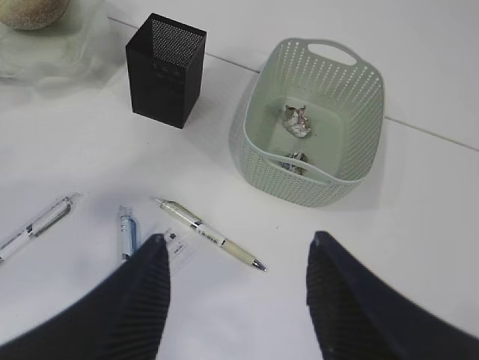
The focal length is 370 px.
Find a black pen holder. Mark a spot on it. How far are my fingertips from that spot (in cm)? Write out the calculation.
Where the fingertips would meet: pixel (236, 242), depth ~ 12.1 cm
Black pen holder: pixel (165, 52), depth ~ 48.6 cm
Ahead = object depth - fingertip depth = 48.6 - 12.1 = 36.5 cm
Right of the fingertips ~ -9.7 cm
Down from the fingertips ~ -17.5 cm
Distance = sqrt(ahead**2 + right**2 + down**2) = sqrt(36.5**2 + (-9.7)**2 + (-17.5)**2) = 41.6 cm
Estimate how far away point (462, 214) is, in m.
0.49
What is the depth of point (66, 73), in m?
0.51
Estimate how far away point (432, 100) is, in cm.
60.9
